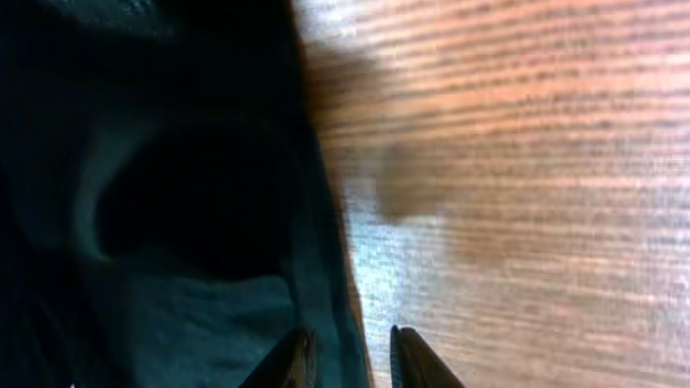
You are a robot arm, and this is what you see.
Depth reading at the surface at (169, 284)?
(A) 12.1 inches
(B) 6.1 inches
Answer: (B) 6.1 inches
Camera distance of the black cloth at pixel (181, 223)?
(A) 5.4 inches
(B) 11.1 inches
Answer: (A) 5.4 inches
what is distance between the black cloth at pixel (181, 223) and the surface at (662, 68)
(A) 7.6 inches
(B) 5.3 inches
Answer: (B) 5.3 inches
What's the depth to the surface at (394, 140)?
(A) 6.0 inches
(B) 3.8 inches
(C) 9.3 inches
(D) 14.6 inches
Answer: (B) 3.8 inches
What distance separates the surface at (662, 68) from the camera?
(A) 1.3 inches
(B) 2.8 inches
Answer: (B) 2.8 inches
